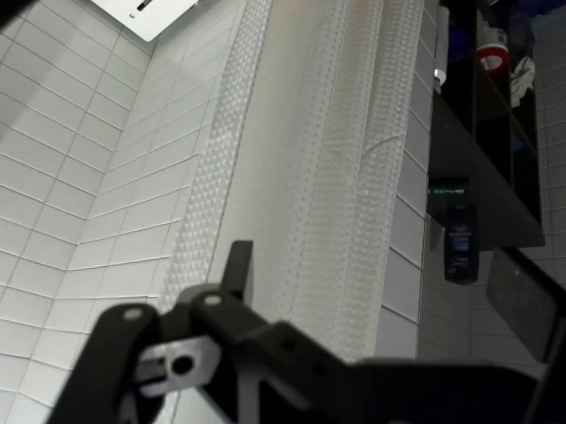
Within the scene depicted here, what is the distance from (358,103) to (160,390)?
1.532ft

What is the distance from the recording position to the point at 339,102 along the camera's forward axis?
0.52 m

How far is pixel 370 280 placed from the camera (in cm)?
50.6

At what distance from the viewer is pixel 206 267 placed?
36.1 centimetres

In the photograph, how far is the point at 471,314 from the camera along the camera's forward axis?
2.15 metres

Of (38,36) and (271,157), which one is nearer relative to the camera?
(271,157)

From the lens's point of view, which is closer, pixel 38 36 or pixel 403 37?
pixel 403 37

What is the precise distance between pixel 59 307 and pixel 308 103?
863mm

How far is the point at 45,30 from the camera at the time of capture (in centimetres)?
98.4

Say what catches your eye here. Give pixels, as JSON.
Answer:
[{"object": "curtain", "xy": [321, 176]}]

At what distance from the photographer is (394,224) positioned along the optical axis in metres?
0.63

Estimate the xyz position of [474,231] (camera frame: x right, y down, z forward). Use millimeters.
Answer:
(774, 80, 1732)

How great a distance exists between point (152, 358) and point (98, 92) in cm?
110.9

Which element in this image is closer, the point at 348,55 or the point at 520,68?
the point at 348,55

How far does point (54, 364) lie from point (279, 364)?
1035 millimetres

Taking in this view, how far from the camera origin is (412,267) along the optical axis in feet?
2.15

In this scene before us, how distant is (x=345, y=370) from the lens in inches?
3.22

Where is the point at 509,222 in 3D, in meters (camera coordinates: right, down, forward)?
(0.936, 0.043, 1.763)
